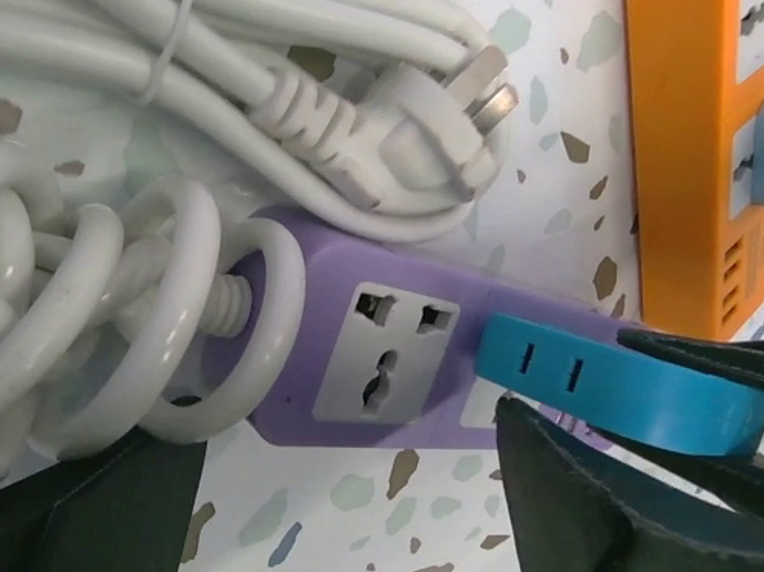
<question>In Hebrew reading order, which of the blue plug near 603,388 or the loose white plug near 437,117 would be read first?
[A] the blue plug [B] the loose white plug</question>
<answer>A</answer>
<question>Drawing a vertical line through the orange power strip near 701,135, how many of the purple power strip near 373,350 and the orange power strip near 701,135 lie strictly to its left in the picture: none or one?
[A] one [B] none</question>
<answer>A</answer>
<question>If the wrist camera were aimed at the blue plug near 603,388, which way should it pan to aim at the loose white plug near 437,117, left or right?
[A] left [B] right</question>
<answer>A</answer>
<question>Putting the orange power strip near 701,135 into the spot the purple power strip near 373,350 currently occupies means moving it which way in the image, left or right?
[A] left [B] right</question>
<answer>A</answer>
